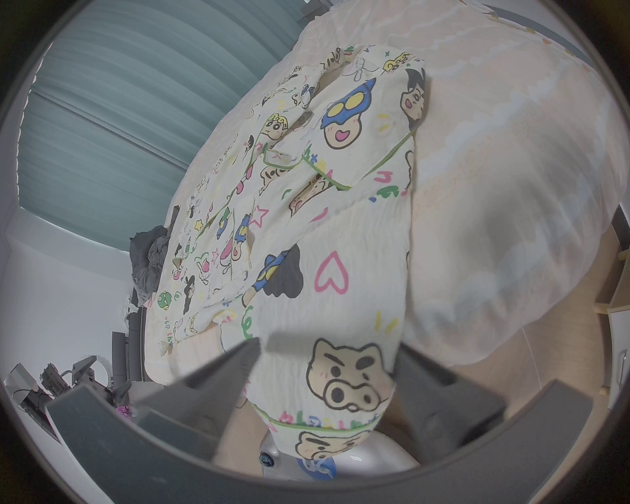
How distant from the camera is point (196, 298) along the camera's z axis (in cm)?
22.6

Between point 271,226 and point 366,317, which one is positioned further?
point 271,226

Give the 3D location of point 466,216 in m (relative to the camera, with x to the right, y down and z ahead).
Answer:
(0.079, -0.019, 0.069)

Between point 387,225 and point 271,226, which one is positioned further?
point 271,226

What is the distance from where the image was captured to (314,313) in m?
0.09

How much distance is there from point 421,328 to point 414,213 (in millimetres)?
61

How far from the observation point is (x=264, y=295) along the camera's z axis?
0.11 meters

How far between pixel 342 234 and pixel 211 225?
24.5 centimetres

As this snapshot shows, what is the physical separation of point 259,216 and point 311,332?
115 millimetres

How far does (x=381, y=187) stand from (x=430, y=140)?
0.179ft

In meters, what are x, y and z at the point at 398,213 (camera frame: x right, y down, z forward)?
(0.047, -0.022, 0.087)

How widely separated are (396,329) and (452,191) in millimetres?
81

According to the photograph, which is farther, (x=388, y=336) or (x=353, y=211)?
(x=353, y=211)

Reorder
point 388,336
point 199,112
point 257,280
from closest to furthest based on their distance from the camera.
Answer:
point 388,336 < point 257,280 < point 199,112

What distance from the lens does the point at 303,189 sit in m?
0.13

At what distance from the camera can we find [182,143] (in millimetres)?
1110

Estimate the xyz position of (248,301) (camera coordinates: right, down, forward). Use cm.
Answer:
(-4.7, 3.6, 11.5)

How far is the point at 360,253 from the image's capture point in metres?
0.09

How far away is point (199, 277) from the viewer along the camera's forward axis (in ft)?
0.78

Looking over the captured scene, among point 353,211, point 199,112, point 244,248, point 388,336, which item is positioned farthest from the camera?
point 199,112

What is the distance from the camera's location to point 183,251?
0.32 m

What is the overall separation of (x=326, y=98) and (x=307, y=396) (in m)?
0.29

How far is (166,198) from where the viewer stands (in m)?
1.44
